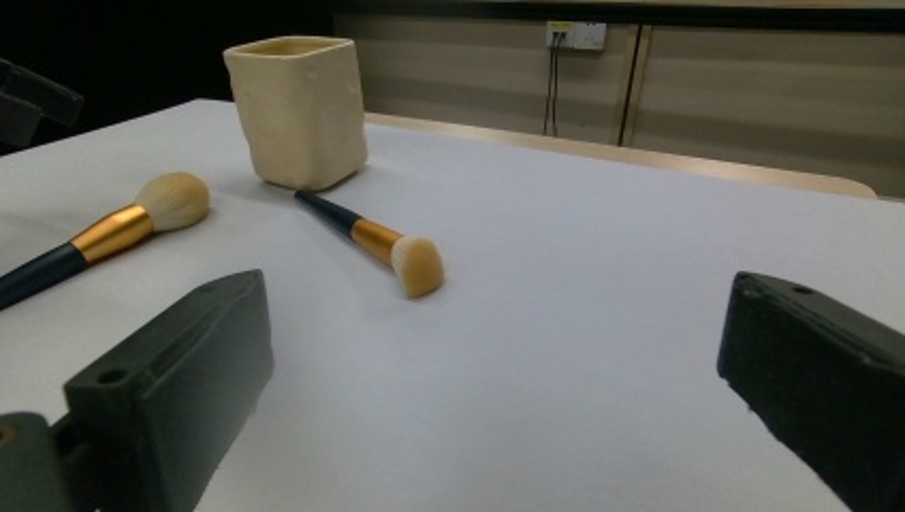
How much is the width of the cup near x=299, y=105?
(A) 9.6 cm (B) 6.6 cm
A
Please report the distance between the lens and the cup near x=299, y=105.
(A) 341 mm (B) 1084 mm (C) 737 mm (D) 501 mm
A
